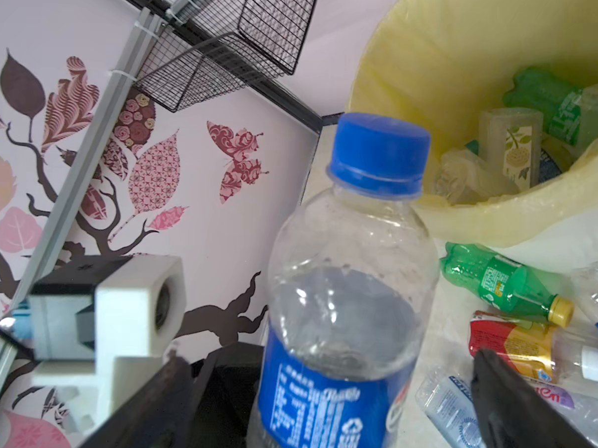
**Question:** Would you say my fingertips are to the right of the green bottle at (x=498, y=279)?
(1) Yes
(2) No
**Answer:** (2)

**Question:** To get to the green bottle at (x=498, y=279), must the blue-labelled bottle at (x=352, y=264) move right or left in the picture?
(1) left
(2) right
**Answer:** (2)

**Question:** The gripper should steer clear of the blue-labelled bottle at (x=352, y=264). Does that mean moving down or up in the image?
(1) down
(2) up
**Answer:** (1)

